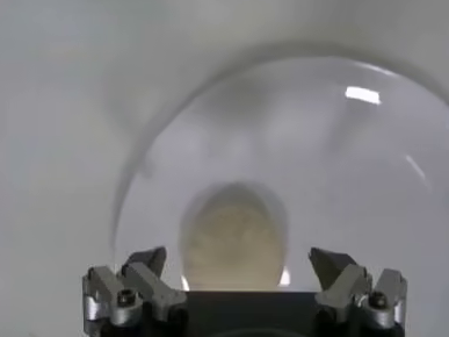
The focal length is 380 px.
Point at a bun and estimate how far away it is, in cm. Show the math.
Position in the image: (233, 238)
Opposite edges: (183, 246), (282, 246)
Size in the image = 282 − 183 = 99 px
Actual size ≈ 7.9 cm
Depth = focal length × actual size / size in the image = 380 × 7.9 / 99 = 30.3 cm
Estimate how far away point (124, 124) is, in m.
0.31
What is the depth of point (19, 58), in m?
0.32
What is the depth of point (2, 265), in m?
0.31
